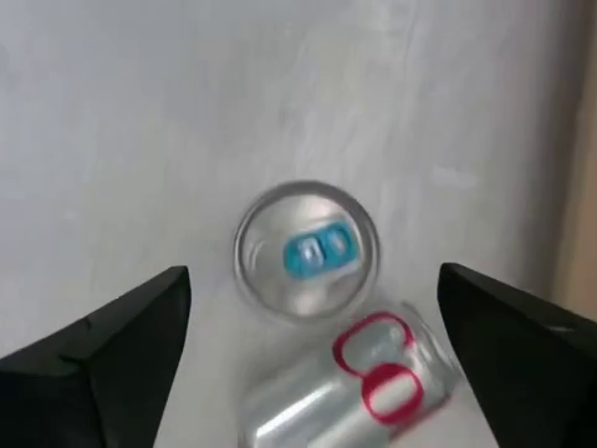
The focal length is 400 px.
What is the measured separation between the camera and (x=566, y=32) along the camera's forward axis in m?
0.282

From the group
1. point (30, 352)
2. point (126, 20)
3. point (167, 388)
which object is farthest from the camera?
point (126, 20)

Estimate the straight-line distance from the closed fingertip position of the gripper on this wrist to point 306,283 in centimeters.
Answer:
15.4

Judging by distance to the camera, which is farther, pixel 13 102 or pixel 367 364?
pixel 13 102

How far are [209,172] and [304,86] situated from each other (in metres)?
0.084

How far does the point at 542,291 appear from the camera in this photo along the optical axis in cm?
27.6

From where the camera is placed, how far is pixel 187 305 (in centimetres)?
9.7

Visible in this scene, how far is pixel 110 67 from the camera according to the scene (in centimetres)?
25.4

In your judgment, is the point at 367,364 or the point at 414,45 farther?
the point at 414,45

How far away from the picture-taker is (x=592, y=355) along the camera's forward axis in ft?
0.224

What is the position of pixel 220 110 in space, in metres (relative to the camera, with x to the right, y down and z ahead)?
(-0.051, -0.074, 0.260)

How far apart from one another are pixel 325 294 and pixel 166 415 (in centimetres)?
12.8

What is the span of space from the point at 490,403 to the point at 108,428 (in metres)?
0.078

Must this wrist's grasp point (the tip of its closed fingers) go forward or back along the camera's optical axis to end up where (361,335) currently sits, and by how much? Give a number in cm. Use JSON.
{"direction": "forward", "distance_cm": 11.2}

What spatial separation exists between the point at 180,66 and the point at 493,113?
8.27 inches

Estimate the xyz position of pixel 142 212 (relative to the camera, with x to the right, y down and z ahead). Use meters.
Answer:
(-0.101, -0.008, 0.254)

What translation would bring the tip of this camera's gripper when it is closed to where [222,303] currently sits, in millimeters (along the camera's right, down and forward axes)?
(-54, 32, 147)

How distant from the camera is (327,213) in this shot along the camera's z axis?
26.5cm

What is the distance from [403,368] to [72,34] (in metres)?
0.284

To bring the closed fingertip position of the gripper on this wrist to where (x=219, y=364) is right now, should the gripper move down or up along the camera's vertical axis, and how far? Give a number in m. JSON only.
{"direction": "down", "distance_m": 0.071}

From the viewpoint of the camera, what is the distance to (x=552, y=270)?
277mm

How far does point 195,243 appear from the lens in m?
0.256

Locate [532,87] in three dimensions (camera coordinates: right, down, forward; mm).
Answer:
(158, -92, 279)

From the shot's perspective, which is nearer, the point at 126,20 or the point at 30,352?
the point at 30,352

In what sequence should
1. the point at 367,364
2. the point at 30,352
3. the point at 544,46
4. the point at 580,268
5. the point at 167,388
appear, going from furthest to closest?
the point at 544,46
the point at 580,268
the point at 367,364
the point at 167,388
the point at 30,352

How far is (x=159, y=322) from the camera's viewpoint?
0.079 metres

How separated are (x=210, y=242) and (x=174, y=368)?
0.560 feet
